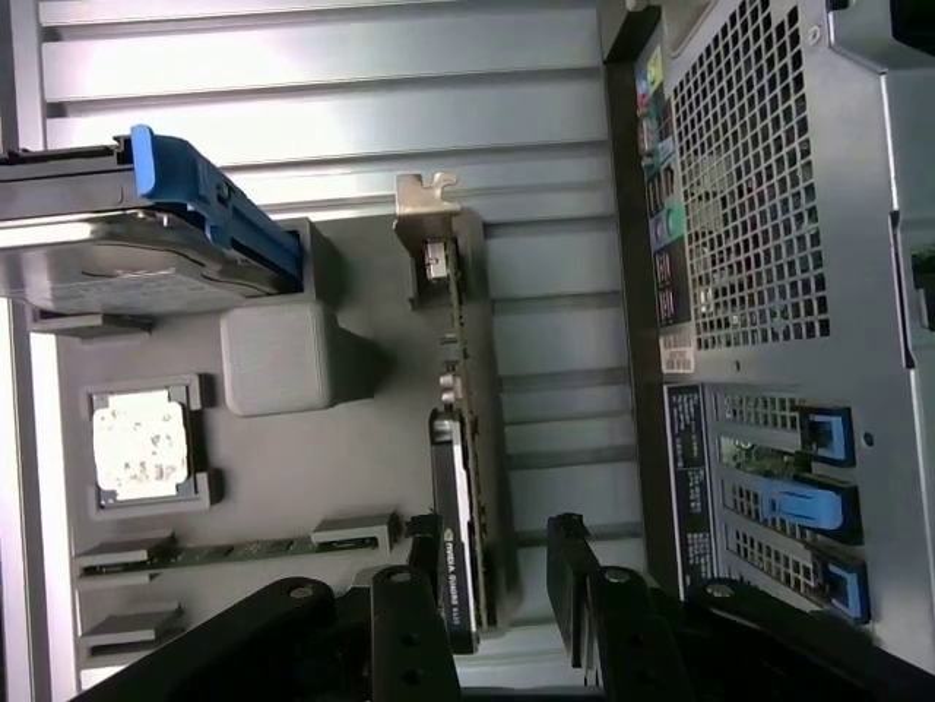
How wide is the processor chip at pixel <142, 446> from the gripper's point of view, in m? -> approximately 0.046 meters
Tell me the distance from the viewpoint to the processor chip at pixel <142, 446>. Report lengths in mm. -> approximately 269 millimeters
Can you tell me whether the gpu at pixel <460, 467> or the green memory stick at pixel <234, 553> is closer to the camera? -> the gpu
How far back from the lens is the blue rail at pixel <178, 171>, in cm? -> approximately 13.7 centimeters
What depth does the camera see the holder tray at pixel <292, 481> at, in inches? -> approximately 11.3 inches
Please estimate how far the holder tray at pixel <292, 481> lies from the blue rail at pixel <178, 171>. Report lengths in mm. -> approximately 185 millimeters
